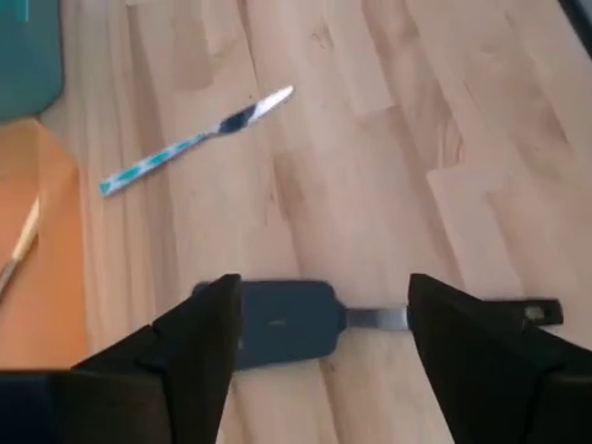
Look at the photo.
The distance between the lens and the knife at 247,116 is 42.5 centimeters.
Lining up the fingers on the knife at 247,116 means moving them 5.8 centimeters left and 2.0 centimeters up.
